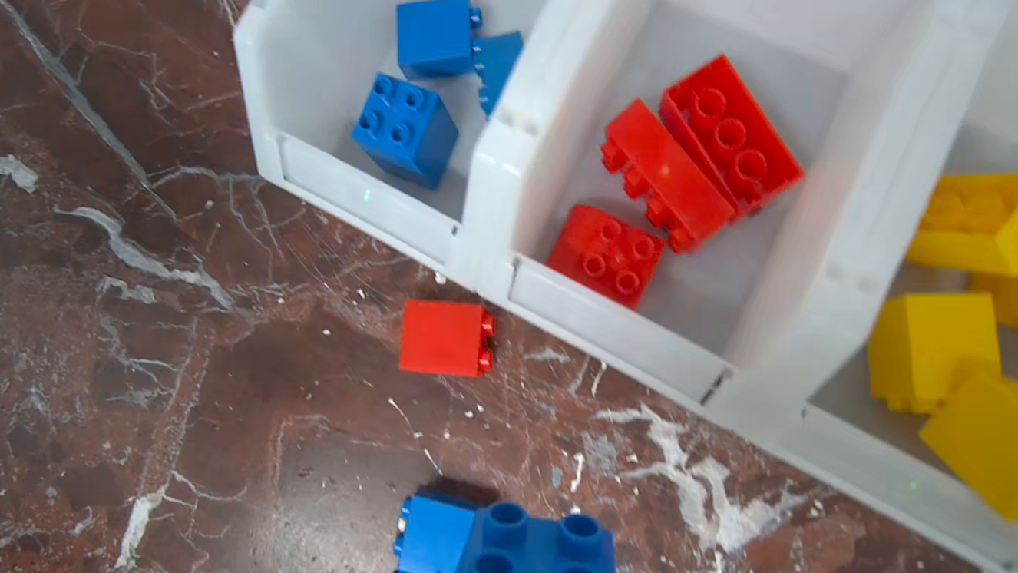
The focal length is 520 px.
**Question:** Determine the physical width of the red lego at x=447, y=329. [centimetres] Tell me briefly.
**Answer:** About 4.0 cm across.

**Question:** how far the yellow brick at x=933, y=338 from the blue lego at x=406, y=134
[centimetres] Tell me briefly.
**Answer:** Roughly 22.8 cm.

